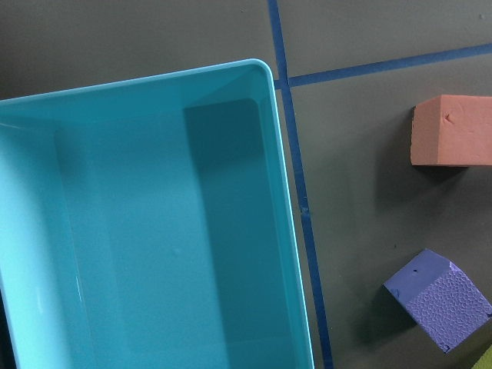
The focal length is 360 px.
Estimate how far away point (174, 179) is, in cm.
37.8
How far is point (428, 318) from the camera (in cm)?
32.6
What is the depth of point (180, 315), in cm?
38.8
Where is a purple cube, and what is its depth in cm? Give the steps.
Location: (441, 299)
Edges: (414, 320), (466, 275)
Apparent size = sqrt((466 - 414)^2 + (320 - 275)^2) = 69 px
Actual size ≈ 6.2 cm
Distance = focal length * actual size / apparent size = 360 * 6.2 / 69 = 32.3 cm
